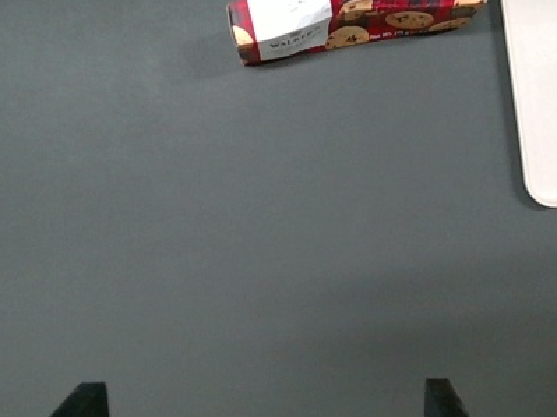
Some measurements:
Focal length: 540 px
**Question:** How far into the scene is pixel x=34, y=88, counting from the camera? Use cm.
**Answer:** 57.9 centimeters

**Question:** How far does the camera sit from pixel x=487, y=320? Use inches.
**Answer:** 23.6 inches

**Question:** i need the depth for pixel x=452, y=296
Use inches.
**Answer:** 23.5 inches

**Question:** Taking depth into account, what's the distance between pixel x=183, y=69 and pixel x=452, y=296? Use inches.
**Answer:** 15.1 inches

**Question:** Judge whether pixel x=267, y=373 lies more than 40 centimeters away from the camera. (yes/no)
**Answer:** yes

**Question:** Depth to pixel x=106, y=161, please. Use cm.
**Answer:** 58.6 centimeters

